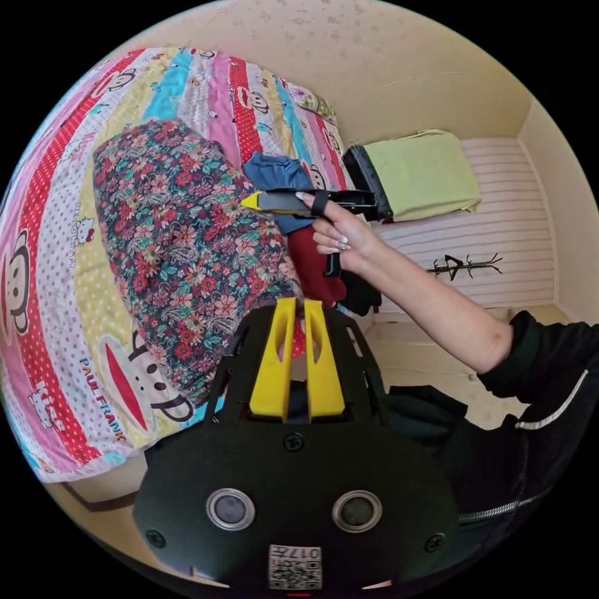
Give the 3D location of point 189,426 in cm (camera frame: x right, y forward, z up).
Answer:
(-20.9, 24.5, -22.5)

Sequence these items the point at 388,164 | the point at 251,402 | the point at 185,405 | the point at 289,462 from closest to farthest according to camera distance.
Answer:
the point at 289,462
the point at 251,402
the point at 185,405
the point at 388,164

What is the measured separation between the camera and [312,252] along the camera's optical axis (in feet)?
1.621

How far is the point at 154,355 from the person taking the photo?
227mm

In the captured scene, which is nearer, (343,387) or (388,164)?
(343,387)

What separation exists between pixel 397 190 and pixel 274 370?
179.2 centimetres

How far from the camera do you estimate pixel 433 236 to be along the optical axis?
152.9 cm

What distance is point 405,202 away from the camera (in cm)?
125.6

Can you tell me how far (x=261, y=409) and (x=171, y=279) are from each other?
0.275 m

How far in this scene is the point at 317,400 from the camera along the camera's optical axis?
65 millimetres

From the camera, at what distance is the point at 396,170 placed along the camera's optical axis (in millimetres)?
1154

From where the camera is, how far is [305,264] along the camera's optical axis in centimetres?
48.0

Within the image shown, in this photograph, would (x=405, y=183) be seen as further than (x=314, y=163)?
Yes

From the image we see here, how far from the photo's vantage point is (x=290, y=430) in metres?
0.049

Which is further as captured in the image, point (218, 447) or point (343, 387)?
point (343, 387)

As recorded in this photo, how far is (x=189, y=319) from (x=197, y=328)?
21 mm

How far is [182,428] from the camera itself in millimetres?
232

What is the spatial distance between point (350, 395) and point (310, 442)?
0.027 metres

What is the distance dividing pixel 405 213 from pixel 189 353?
6.038ft

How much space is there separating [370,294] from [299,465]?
66.7cm

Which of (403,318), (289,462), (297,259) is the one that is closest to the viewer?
(289,462)

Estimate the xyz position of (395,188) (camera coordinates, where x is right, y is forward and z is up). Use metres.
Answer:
(0.833, 1.236, 1.045)

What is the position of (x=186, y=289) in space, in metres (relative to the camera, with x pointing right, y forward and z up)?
(-0.189, 0.254, 0.028)
